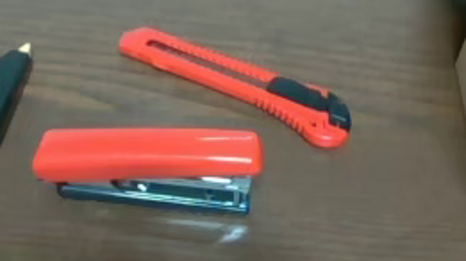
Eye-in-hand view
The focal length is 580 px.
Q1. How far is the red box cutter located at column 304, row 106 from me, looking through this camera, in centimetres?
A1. 31.9 cm

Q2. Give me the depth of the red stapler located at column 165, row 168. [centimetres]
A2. 25.6 cm

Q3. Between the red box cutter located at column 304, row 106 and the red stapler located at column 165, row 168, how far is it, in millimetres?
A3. 97 mm

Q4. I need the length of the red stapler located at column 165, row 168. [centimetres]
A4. 10.0 cm

